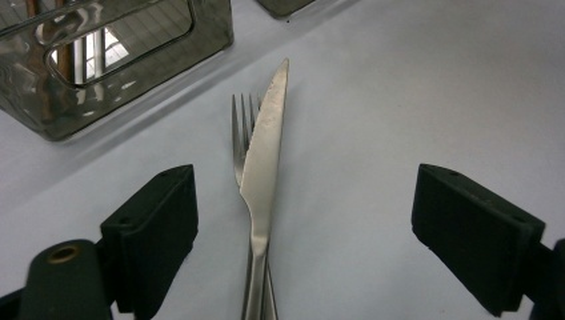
Looking at the spot at (473, 206) and the spot at (131, 106), the one further back is the spot at (131, 106).
Between the spot at (549, 90) and the spot at (395, 287), the one lying at greater depth is the spot at (549, 90).
Checking the spot at (15, 275) against the spot at (91, 135), the one with less depth is the spot at (15, 275).
The distance from the camera to the spot at (79, 218) is 17 cm.
The straight-line distance between the spot at (473, 206) and the spot at (15, 275) is 22 cm.
The real-world distance between the spot at (395, 287) and the spot at (131, 106) is approximately 21 cm.
